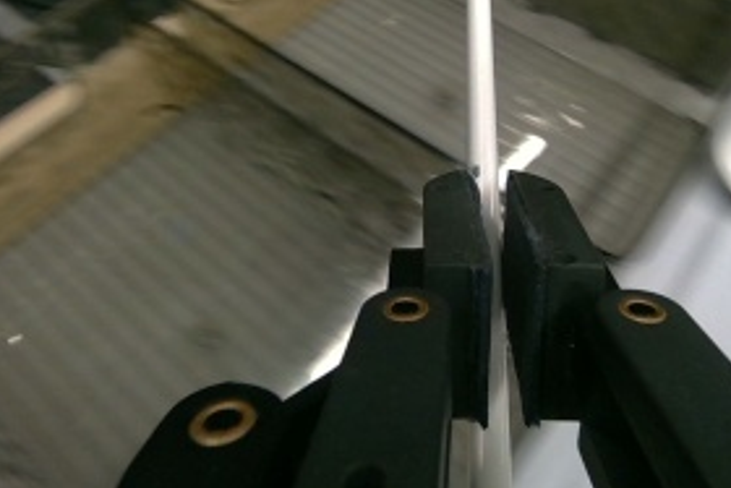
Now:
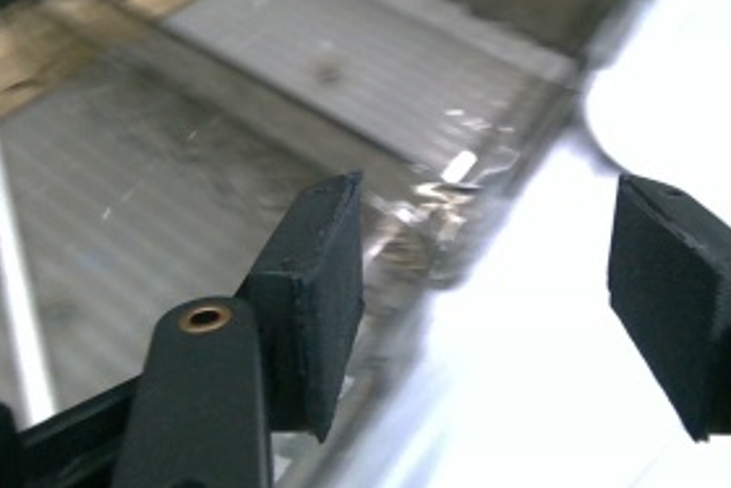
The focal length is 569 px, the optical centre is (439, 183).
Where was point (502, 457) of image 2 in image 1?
out of view
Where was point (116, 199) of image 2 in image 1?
[250, 226]
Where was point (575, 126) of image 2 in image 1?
[703, 164]
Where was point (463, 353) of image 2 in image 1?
hidden
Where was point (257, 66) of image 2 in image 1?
[374, 90]
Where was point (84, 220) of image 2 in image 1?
[223, 246]
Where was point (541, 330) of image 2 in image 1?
hidden
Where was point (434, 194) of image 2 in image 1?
hidden
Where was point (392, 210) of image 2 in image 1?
hidden
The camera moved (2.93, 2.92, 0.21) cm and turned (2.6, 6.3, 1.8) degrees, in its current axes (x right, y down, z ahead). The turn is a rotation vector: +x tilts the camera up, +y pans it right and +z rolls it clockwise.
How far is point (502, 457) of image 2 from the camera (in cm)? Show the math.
Match in image 1: out of view, so can't triangulate
Depth by eye ≈ 21.2 cm
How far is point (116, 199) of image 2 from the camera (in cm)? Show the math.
Match in image 1: (250, 226)
Lens distortion: small
With the camera's turn undone = (250, 226) rotated by (-2.6, -6.3, -1.8) degrees = (178, 262)
Shift in y = 262 − 199 = 63 px
Pixels from centre = 262 − 183 = 79 px
Depth = (focal length × move down − pixels from centre × move ahead) / shift = (569 × 2.92 − 79 × 0.21) / 63 = (1661.48 − 16.59) / 63 = 1644.89 / 63 = 26.1 cm
